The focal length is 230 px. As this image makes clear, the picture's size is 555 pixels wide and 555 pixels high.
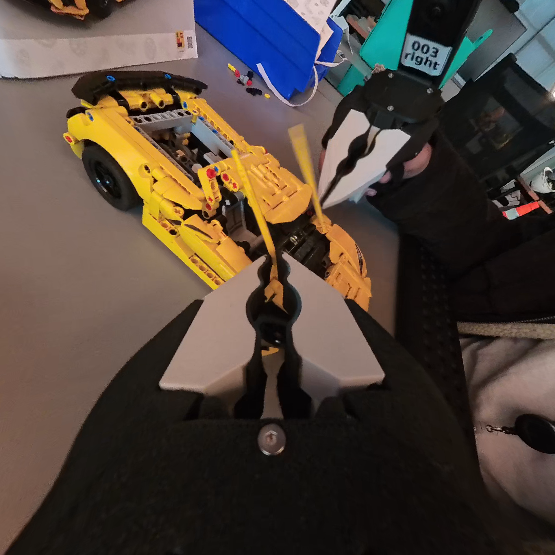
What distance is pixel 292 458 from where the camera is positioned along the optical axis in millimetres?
47

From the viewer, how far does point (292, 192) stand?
0.18 metres

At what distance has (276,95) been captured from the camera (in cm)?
41.9

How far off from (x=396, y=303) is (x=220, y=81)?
1.345ft

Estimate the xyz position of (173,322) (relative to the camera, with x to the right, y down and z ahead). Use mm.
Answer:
(-38, 16, 84)

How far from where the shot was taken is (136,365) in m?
0.07

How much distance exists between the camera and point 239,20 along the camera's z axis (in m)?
0.38

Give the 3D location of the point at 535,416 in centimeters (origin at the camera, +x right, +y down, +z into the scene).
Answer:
(25.9, 14.0, 23.4)

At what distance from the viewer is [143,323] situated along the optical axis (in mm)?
153

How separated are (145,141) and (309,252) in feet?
0.46

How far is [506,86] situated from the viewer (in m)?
0.95

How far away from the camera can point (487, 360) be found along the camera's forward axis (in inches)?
11.99

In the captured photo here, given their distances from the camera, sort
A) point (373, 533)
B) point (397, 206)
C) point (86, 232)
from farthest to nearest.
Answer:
point (397, 206)
point (86, 232)
point (373, 533)

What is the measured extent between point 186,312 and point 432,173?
0.34 meters

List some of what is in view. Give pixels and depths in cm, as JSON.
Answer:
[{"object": "grey table", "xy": [60, 270], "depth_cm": 14.5}]

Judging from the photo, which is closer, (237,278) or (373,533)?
(373,533)

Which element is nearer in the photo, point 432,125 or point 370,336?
point 370,336

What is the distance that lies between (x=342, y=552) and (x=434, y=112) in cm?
29.1
